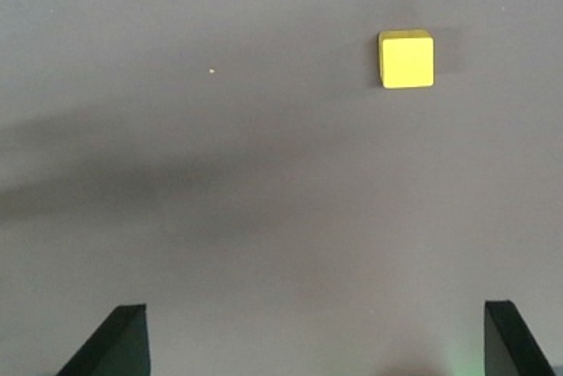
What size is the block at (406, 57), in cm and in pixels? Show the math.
Real size ~ 5.7 cm
Endpoints: (406, 30), (406, 87)
Size in the image = 87 - 30 = 57 px
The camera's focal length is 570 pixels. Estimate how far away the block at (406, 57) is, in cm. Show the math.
Depth = focal length * real size / size in the image = 570 * 5.7 / 57 = 57.0 cm
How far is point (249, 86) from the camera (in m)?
0.612
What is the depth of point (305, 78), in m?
0.612
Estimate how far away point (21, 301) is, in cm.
68.3
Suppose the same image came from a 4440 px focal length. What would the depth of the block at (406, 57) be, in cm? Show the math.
Depth = focal length * real size / size in the image = 4440 * 5.7 / 57 = 444.0 cm
